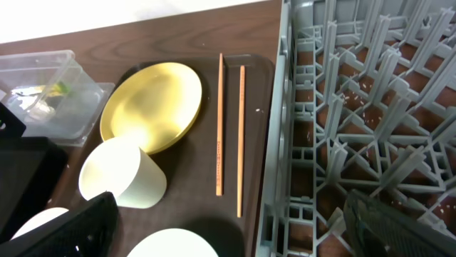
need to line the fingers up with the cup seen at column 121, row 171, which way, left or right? left
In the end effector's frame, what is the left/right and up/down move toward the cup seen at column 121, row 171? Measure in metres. 0.117 left; 0.080 down
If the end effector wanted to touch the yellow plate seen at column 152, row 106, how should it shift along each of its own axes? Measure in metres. 0.130 left; 0.063 down; 0.310 forward
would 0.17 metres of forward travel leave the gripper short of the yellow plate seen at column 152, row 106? yes
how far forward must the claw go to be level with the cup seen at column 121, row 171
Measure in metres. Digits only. 0.139
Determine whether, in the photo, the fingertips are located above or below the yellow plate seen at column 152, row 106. below
